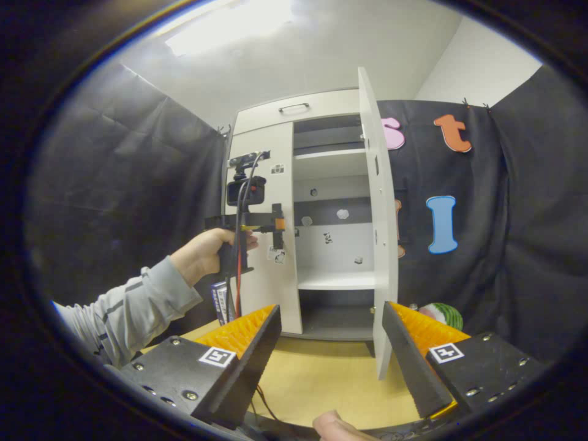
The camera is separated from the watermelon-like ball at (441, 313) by 494 millimeters.
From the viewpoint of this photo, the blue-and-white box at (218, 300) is 586 millimeters away.
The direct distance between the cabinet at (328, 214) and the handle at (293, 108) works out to 521 millimeters.
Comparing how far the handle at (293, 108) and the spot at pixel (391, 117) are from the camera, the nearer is the handle at (293, 108).
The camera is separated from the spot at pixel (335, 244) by 823 millimeters.
